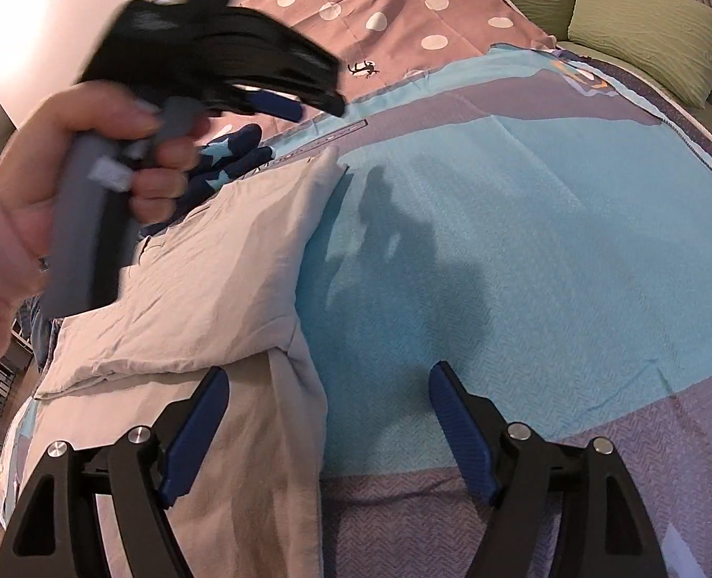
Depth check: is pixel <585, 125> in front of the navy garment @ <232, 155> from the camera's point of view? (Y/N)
Y.
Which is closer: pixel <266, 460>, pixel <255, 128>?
Pixel <266, 460>.
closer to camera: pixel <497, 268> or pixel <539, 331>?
Pixel <539, 331>.
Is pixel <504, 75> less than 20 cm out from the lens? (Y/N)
N.
